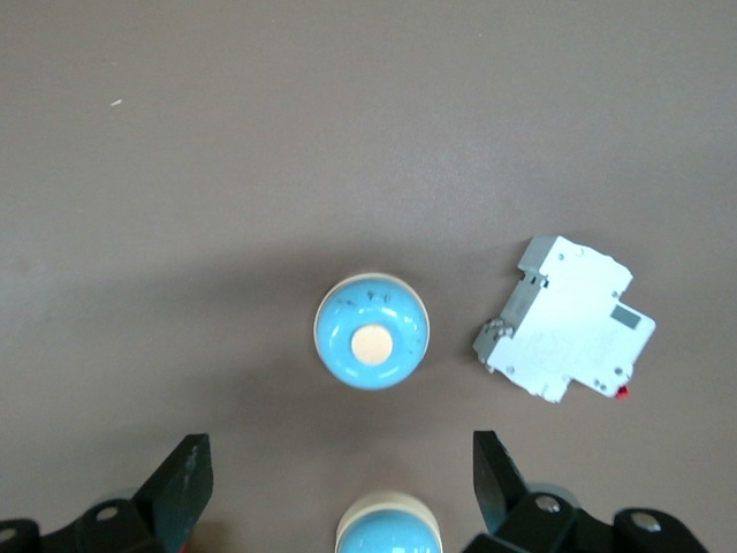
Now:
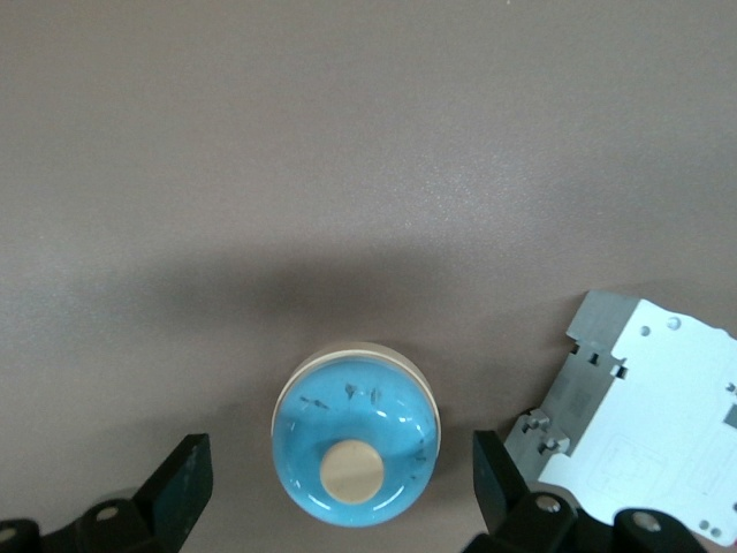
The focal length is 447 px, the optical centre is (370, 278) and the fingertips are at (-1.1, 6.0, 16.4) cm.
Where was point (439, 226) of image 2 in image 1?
[429, 191]
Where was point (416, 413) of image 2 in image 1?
[413, 312]
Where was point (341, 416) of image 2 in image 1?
[365, 310]
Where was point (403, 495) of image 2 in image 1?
[405, 363]
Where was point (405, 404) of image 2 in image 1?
[406, 306]
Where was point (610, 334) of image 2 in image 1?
[540, 260]
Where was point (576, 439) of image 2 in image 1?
[516, 327]
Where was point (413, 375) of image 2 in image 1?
[411, 291]
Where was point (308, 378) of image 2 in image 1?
[341, 290]
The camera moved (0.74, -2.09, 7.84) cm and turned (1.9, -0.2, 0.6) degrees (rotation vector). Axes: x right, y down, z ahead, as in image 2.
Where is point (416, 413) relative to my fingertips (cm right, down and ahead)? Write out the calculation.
Match in image 1: (413, 312)
Lens distortion: small
Corrected for the turn = (413, 312) rotated by (-1.9, 0.2, -0.6) degrees = (415, 327)
Disparity in y = 327 - 413 = -86 px
Pixels from centre = 327 - 278 = 49 px
Depth = (focal length * move down - pixels from centre * move ahead) / disparity = (447 * (-2.09) - 49 * 7.84) / (-86) = (-934.23 - 384.16) / (-86) = -1318.39 / (-86) = 15.3 cm
Right of the camera = (x - centre x) * depth / focal length = (416 - 370) * 15.3 / 447 = 1.6 cm
Down from the camera = (y - centre y) * depth / focal length = (413 - 278) * 15.3 / 447 = 4.6 cm
From the fingertips = (right, down, depth) - fingertips = (1.6, 4.6, 15.3) - (-1.1, 6.0, 16.4) = (2.7, -1.4, -1.1) cm
Would closing now pinch that exact spot? maybe
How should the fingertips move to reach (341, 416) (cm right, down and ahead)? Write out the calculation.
Match in image 1: (365, 310)
Lens distortion: small
Corrected for the turn = (365, 310) rotated by (-1.9, 0.2, -0.6) degrees = (367, 325)
Disparity in y = 325 - 416 = -91 px
Pixels from centre = 325 - 278 = 47 px
Depth = (focal length * move down - pixels from centre * move ahead) / disparity = (447 * (-2.09) - 47 * 7.84) / (-91) = (-934.23 - 368.48) / (-91) = -1302.71 / (-91) = 14.3 cm
Right of the camera = (x - centre x) * depth / focal length = (341 - 370) * 14.3 / 447 = -0.9 cm
Down from the camera = (y - centre y) * depth / focal length = (416 - 278) * 14.3 / 447 = 4.4 cm
From the fingertips = (right, down, depth) - fingertips = (-0.9, 4.4, 14.3) - (-1.1, 6.0, 16.4) = (0.2, -1.6, -2.1) cm
Would closing now pinch that exact spot? maybe
